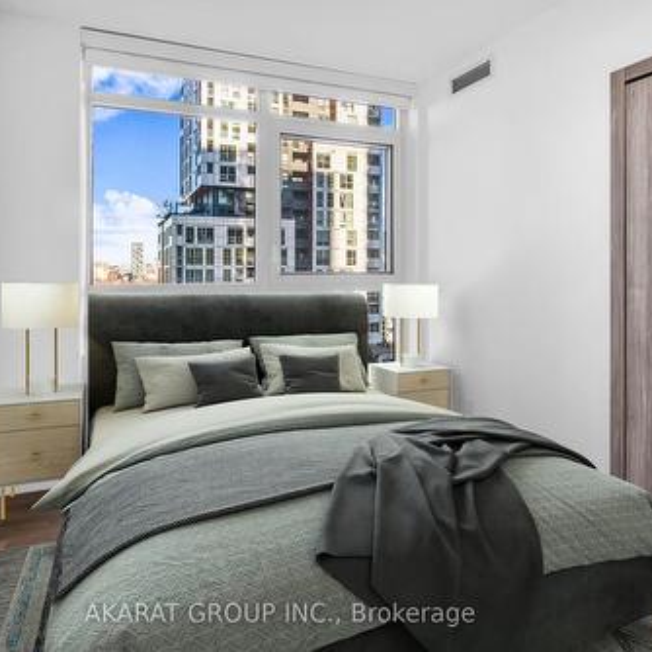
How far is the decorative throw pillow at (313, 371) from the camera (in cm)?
313.3
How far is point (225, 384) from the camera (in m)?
2.926
